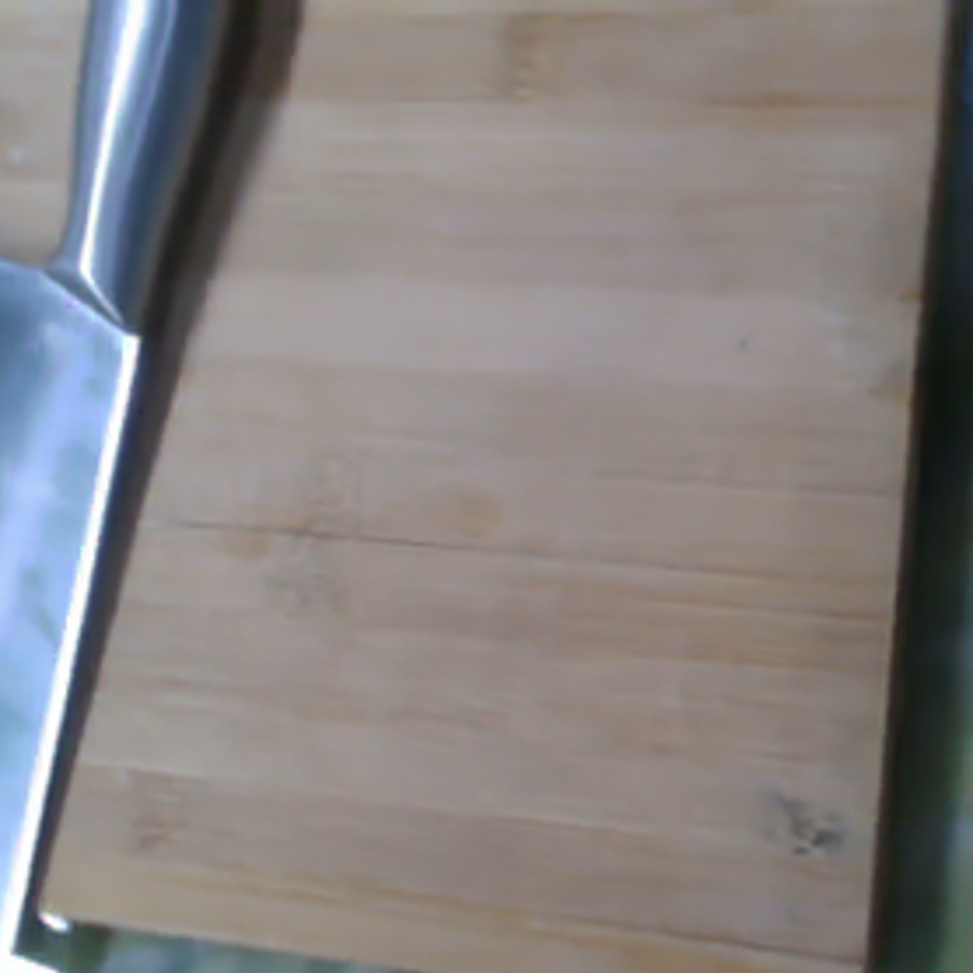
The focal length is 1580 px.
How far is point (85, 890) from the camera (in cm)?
39.0
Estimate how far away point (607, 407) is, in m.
0.353
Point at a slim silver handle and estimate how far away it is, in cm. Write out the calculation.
Location: (124, 54)
Opposite edges: (79, 143), (189, 167)
Size in the image = sqrt((189 - 79)^2 + (167 - 143)^2) = 113 px
True size: about 2.5 cm
Distance from the camera = focal length * true size / size in the image = 1580 * 2.5 / 113 = 35.0 cm
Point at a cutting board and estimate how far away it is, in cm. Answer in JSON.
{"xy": [481, 747], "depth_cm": 36.1}
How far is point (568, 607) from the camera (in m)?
0.355
